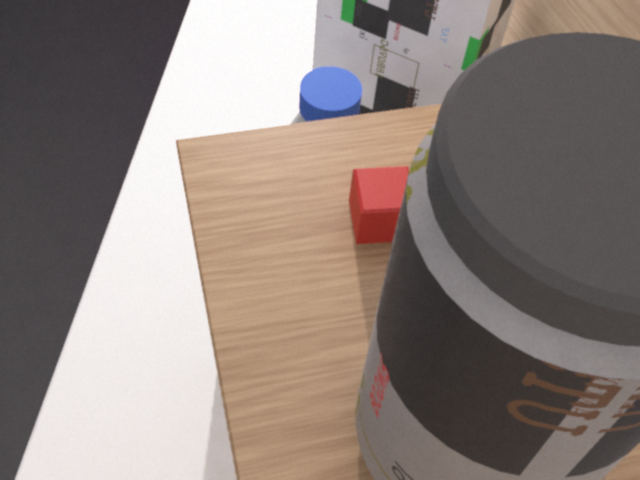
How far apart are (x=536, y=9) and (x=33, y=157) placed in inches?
58.32

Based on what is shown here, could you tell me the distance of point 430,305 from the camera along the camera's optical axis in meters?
0.167

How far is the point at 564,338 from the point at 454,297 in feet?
0.072

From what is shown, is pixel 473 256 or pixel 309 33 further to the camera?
pixel 309 33

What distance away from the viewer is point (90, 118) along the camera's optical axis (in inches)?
70.57

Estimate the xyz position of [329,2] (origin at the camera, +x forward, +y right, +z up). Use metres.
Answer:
(0.429, 0.005, 0.129)

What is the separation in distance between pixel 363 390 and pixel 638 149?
0.391 feet

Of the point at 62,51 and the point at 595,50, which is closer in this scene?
the point at 595,50

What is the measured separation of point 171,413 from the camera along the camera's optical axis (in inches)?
17.17

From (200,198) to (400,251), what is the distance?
0.528ft

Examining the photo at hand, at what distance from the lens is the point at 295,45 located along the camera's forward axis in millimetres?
617

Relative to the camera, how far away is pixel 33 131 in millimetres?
1760

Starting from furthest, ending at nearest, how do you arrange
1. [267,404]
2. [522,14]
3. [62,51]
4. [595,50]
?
[62,51], [522,14], [267,404], [595,50]

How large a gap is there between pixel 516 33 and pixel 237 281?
25.4 cm

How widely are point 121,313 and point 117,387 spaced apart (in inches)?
1.88

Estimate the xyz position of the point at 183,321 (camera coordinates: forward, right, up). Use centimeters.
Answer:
(47.0, -8.1, -4.8)

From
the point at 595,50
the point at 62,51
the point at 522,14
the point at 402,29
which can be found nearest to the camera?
the point at 595,50

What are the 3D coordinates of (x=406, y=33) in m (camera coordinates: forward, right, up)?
(0.418, 0.046, 0.109)

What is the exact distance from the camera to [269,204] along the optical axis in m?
0.323

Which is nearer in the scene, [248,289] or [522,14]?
[248,289]

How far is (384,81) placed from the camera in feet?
1.478

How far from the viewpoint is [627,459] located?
10.57 inches

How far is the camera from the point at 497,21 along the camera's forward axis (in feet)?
1.377
